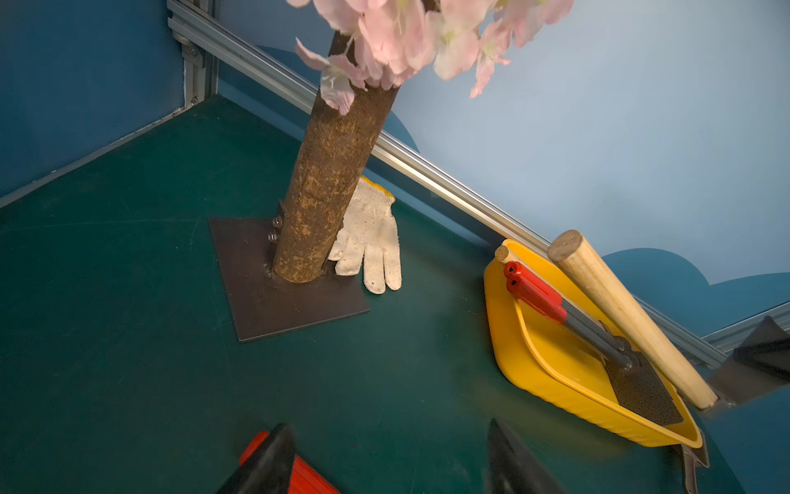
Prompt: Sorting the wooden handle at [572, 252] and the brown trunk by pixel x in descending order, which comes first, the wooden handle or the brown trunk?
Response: the wooden handle

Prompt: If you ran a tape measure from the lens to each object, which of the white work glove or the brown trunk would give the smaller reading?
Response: the brown trunk

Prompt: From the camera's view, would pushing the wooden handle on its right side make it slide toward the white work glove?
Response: yes

